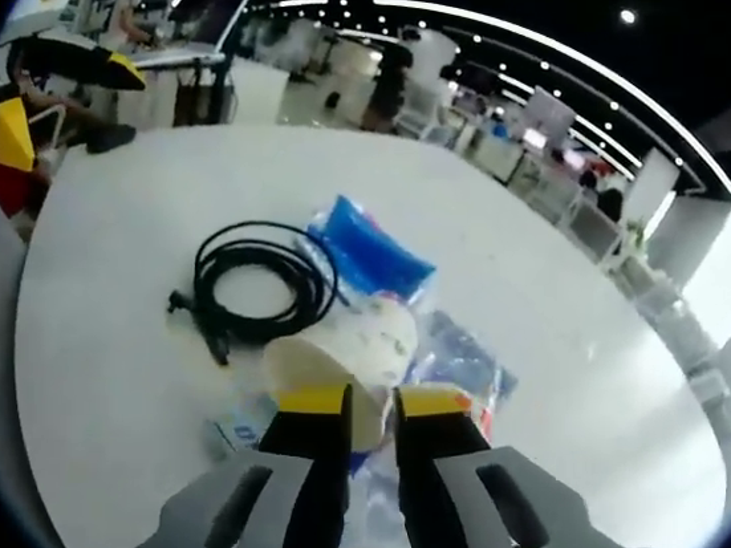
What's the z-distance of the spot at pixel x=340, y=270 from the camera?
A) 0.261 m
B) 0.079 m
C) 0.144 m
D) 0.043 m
A
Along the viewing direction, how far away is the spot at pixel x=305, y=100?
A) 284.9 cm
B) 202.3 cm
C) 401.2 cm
C
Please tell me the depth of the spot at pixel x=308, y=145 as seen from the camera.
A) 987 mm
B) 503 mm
B
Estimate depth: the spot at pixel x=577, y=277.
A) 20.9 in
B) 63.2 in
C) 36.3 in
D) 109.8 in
A
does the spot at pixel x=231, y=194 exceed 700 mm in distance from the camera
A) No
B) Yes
A
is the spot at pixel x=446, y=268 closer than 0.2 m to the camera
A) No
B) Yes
A
